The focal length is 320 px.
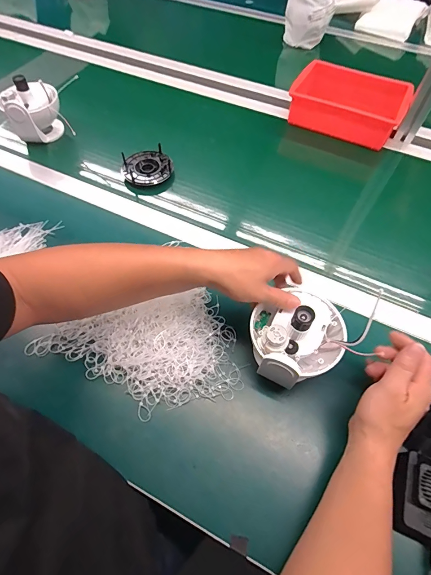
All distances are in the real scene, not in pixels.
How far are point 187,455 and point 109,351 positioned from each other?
168mm

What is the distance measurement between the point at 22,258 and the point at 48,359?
0.170m

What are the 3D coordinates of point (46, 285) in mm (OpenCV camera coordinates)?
(-179, -3, 337)

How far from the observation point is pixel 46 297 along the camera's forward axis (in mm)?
340

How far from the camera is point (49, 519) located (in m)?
0.248

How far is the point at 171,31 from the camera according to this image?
4.120ft

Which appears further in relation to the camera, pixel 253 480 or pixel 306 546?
pixel 253 480

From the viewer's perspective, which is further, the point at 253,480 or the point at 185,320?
the point at 185,320

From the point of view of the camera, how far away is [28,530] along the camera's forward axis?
22.3cm

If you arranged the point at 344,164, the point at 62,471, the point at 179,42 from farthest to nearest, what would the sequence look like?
the point at 179,42 → the point at 344,164 → the point at 62,471

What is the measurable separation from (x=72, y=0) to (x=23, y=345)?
1.310 metres

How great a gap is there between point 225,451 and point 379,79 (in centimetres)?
82.8

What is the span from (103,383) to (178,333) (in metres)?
0.120

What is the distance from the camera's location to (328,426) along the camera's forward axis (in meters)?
0.404

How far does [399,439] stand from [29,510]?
34.3 cm

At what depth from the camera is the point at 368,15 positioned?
0.983 metres

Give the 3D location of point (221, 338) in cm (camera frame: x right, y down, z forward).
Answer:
(0.9, 7.4, 46.0)

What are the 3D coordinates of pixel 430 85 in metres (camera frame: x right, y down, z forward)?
(0.423, -0.396, 0.626)

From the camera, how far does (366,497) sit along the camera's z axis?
30.0cm

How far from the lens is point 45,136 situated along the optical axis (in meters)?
0.691

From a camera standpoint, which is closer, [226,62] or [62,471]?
[62,471]

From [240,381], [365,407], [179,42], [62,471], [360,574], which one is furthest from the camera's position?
[179,42]

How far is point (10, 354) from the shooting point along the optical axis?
44.6 cm
